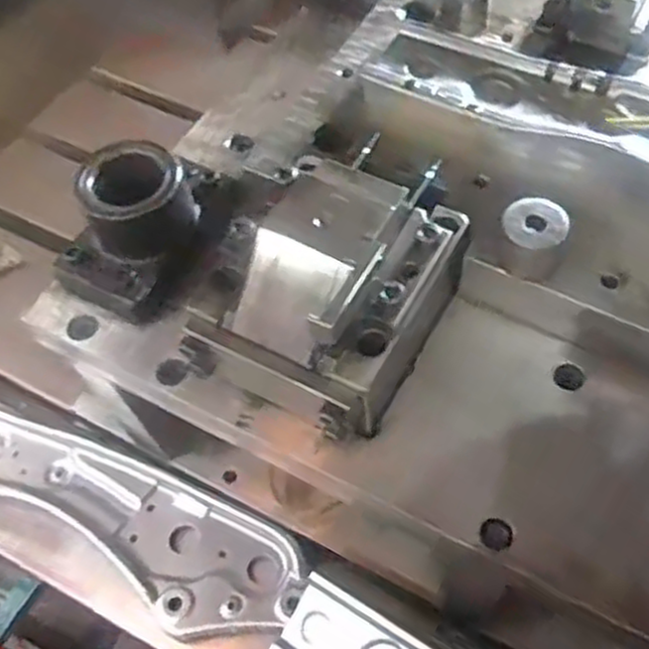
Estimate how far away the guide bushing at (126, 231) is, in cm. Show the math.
Edges: (160, 146), (92, 303)
True size: about 12.1 cm
Size in the image = sqrt((160 - 92)^2 + (303 - 146)^2) = 171 px
Focal length: about 750 px
Depth = focal length * true size / size in the image = 750 * 12.1 / 171 = 53.1 cm
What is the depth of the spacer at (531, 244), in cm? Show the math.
Edges: (535, 197), (535, 281)
True size: about 5.5 cm
Size in the image = 281 - 197 = 84 px
Depth = focal length * true size / size in the image = 750 * 5.5 / 84 = 49.1 cm
